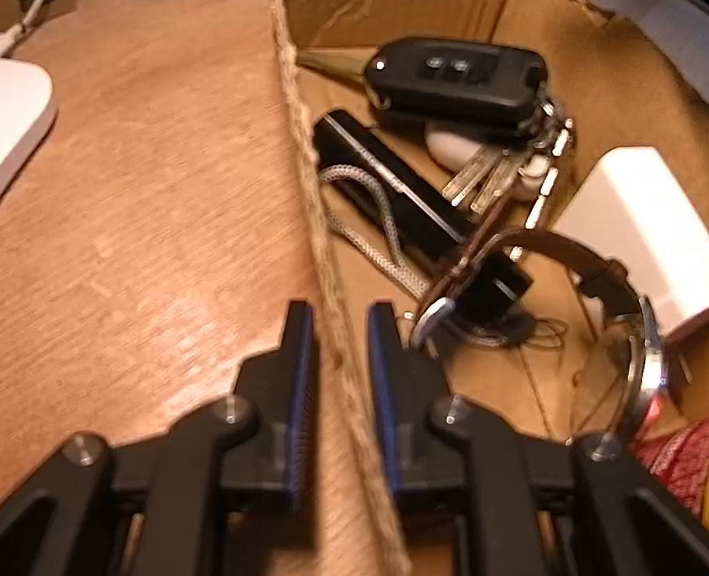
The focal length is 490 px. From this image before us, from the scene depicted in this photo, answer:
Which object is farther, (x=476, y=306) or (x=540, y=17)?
(x=540, y=17)

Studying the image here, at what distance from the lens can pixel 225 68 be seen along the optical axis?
188 millimetres

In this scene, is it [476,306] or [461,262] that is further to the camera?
[476,306]

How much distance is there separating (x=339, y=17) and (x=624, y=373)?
179 millimetres

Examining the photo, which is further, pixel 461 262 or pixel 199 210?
pixel 199 210

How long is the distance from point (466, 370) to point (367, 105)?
109 millimetres

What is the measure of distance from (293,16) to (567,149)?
0.417 feet

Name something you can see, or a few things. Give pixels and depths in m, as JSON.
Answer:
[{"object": "car key fob", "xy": [457, 78], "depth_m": 0.147}]

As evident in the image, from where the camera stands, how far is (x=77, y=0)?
202mm

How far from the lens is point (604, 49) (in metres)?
0.150

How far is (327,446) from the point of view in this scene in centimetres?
12.4

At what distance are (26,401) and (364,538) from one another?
3.82 inches

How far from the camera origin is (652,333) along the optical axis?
10.4 centimetres

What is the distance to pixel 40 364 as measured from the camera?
115 mm

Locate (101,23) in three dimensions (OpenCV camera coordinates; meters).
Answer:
(-0.131, -0.130, 0.194)

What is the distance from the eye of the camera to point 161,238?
0.143m

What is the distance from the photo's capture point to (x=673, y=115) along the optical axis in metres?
0.129

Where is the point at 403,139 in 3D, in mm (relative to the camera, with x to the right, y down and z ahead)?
(19, -56, 178)
